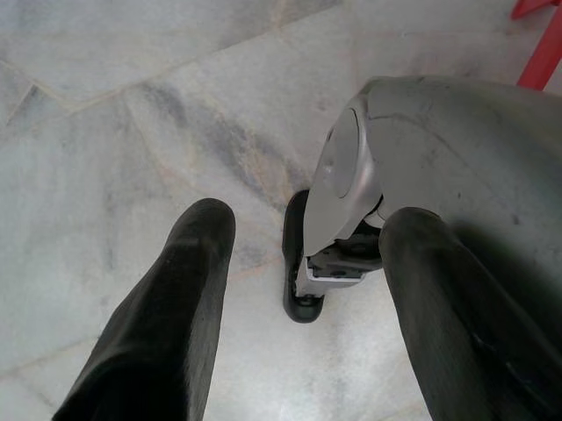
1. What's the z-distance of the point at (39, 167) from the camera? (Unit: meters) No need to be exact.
Depth: 0.54 meters.
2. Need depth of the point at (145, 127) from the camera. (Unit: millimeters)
Somewhere near 544 millimeters.
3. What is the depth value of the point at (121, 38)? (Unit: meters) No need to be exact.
Its depth is about 0.53 meters.
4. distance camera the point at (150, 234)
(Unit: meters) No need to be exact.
The camera is 0.55 meters from the point at (150, 234).
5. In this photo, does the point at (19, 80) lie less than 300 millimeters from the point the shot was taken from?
no
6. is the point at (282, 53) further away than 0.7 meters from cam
no
